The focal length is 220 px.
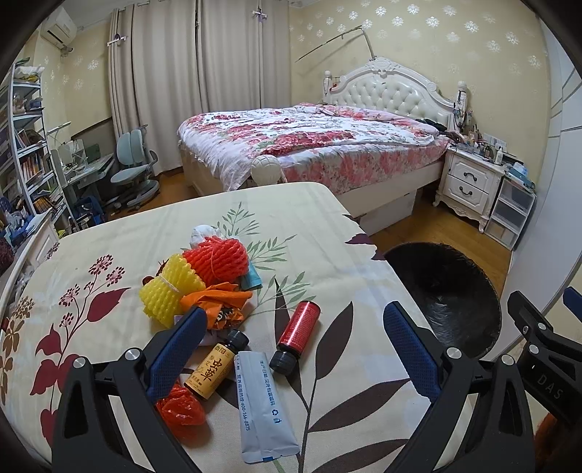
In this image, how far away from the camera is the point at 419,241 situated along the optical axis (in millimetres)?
1316

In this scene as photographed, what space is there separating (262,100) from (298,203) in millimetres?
3029

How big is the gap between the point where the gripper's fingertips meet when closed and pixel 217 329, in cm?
9.0

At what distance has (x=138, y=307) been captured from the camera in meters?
0.220

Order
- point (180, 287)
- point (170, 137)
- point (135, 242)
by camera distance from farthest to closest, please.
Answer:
point (170, 137)
point (135, 242)
point (180, 287)

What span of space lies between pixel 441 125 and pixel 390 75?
0.858 m

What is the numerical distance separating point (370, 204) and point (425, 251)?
73.8cm

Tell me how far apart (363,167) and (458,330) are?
0.791 m

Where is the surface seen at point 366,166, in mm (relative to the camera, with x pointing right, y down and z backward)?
(334, -355, -929)

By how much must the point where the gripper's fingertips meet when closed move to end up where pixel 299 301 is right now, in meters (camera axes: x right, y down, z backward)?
(0.008, 0.026, -0.104)

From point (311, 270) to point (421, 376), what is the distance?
20.7cm

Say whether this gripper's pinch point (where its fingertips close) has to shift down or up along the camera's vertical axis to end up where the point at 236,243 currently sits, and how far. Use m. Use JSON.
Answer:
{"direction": "up", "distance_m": 0.036}

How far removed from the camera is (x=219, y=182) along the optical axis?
802 millimetres

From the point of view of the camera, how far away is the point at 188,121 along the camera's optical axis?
161.1 cm

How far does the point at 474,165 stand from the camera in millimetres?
1212

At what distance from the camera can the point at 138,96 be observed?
67.49 inches

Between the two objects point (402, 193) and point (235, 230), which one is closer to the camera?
point (235, 230)

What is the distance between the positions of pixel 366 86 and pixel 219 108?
1853mm

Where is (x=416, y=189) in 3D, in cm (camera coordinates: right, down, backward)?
(87.9, -39.3, -137.6)

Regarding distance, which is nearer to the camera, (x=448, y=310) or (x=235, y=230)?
(x=235, y=230)

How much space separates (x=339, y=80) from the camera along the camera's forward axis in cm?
228.6

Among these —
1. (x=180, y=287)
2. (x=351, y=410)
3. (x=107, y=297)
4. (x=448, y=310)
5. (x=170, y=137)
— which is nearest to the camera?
(x=351, y=410)

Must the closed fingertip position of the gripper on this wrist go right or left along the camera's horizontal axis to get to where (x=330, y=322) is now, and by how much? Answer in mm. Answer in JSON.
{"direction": "right", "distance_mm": 39}

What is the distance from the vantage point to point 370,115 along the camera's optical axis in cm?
156.4

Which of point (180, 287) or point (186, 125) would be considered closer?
point (180, 287)

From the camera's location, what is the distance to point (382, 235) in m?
1.365

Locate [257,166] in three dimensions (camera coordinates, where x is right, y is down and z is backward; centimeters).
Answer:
(-10.1, -22.6, -61.5)
